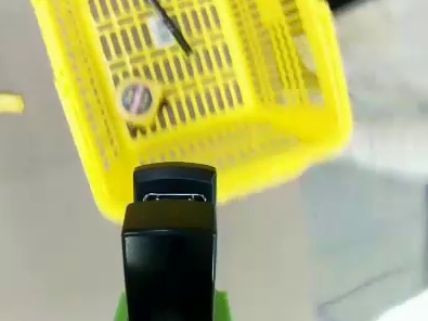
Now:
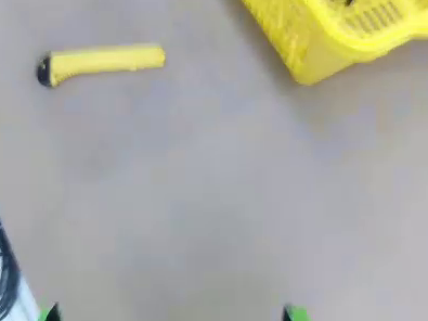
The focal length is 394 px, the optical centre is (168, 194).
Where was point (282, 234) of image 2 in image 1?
[90, 251]
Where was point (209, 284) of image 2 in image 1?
[36, 275]
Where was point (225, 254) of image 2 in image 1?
[49, 257]
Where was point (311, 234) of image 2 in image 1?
[111, 254]
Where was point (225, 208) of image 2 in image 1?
[52, 227]
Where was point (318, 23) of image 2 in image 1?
[92, 191]
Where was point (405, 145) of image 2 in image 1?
hidden
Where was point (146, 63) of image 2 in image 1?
[8, 108]
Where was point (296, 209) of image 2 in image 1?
[102, 236]
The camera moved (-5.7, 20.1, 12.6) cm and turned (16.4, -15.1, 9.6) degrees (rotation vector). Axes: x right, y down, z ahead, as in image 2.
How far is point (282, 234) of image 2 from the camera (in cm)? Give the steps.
Match in image 1: (90, 251)
Lens distortion: small
Without the rotation = (90, 251) rotated by (-16.4, 15.1, -9.6) degrees = (214, 378)
Shift in y = 378 − 234 = 144 px
Pixels from centre = 378 − 194 = 184 px
Depth = (focal length × move down − pixels from centre × move ahead) / shift = (394 × 20.1 − 184 × 12.6) / 144 = (7919.4 − 2318.4) / 144 = 5601 / 144 = 38.9 cm
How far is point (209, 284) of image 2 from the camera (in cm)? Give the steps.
Match in image 1: (36, 275)
Lens distortion: too large to triangulate
Depth by eye ≈ 39.6 cm
